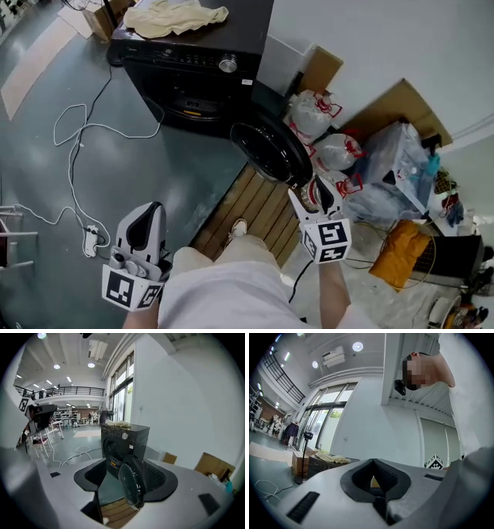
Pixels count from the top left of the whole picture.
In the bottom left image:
Tell me which of the spot at pixel [121, 380] and the spot at pixel [108, 390] is more distant from the lens.
The spot at pixel [108, 390].

Where along the depth axis is the machine at [122, 442], counting from the camera? In feet, please.
Approximately 2.0 ft.

Any idea how far the machine at [122, 442] is from the spot at pixel [121, 380]? In feet, please.
Approximately 12.2 ft.

how far is the spot at pixel [99, 424] from the spot at pixel [120, 401] in real life
In feet, please.
Approximately 12.5 ft.

Depth estimate for the spot at pixel [120, 401], please. In feet, please.
Approximately 9.8 ft.

Camera distance of the spot at pixel [133, 397]? In feet, please.
Approximately 5.0 ft.

